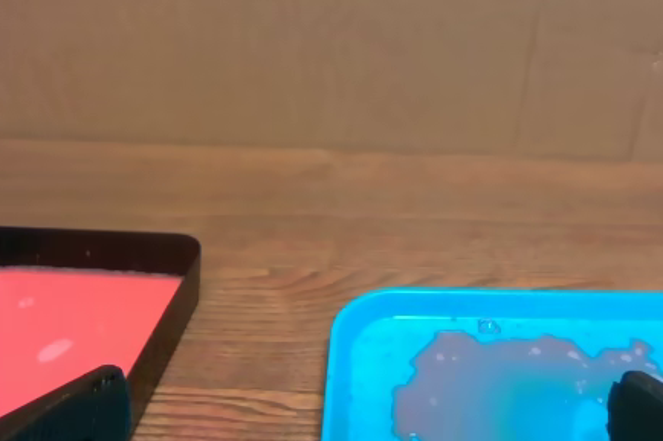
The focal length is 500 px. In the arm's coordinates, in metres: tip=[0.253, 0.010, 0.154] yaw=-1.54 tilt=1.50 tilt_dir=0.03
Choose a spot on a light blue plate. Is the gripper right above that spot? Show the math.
Light blue plate: at (446, 421)
Going straight down, the gripper lands: below the image
Gap right in the image ~ 0.051 m
Gap up in the image ~ 0.118 m
Image right, in the arm's axes = (cos(yaw), sin(yaw)) = (cos(-1.54), sin(-1.54)) = (0.031, -1.000)
Image up, in the arm's axes = (-sin(yaw), cos(yaw)) = (1.000, 0.031)
Move = gap right * image right + gap up * image up = 0.051 * (0.031, -1.000) + 0.118 * (1.000, 0.031) = (0.120, -0.047) m
Target = tip + move = (0.253, 0.010) + (0.120, -0.047) = (0.373, -0.037) m
Length of the move = sqrt(0.120**2 + (-0.047)**2) = 0.129 m
Lined up (within 0.02 m)? 0.129 >= 0.02, so no
